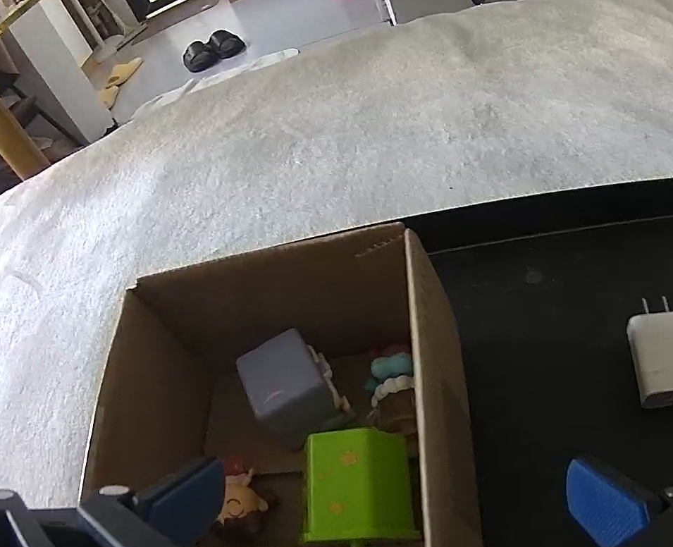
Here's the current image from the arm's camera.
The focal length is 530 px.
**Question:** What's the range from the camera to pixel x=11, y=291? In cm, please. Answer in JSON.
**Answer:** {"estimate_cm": 53.5}

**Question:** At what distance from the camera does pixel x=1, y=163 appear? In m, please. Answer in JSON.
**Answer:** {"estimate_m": 1.227}

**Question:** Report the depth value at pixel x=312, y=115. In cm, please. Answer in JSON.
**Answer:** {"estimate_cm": 52.6}

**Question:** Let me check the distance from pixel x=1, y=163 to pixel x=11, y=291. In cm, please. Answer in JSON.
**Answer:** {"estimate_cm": 94.8}

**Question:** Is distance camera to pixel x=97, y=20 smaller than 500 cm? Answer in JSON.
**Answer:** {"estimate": true}

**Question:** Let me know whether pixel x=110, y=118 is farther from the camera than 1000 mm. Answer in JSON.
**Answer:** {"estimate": true}

